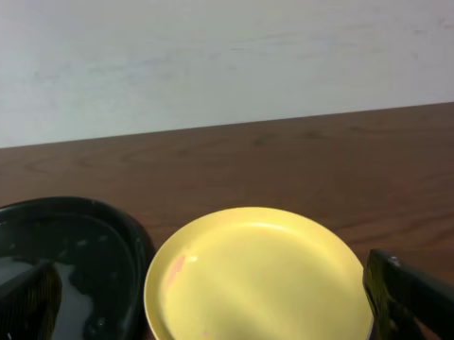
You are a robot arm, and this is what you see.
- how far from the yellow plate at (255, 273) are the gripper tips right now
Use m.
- 0.214m
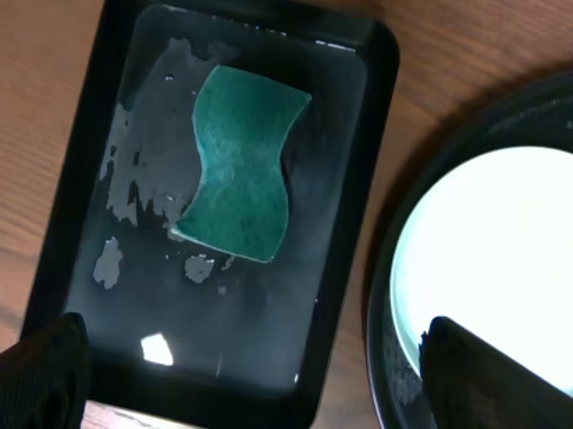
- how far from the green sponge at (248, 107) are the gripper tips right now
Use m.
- 0.207m
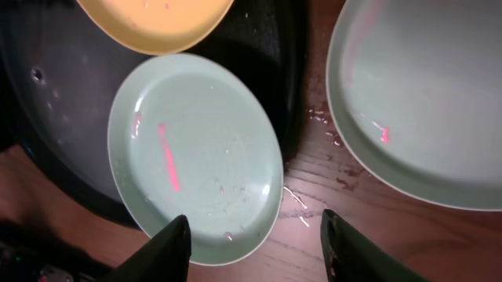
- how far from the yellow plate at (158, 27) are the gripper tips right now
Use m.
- 0.193m
